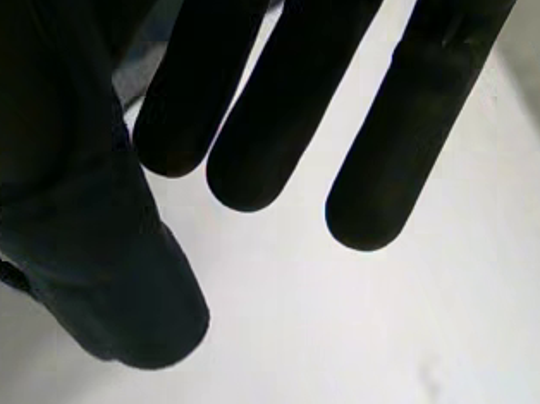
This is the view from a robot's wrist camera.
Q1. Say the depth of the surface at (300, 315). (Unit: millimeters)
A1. Around 323 millimeters

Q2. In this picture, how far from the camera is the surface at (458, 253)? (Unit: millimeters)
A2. Around 464 millimeters

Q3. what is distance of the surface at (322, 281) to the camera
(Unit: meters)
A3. Around 0.346 meters

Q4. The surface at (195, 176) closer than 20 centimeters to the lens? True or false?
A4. False

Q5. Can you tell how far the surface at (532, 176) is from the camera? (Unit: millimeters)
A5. Around 633 millimeters

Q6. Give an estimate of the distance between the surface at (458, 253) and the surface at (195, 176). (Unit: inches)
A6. Around 8.9 inches

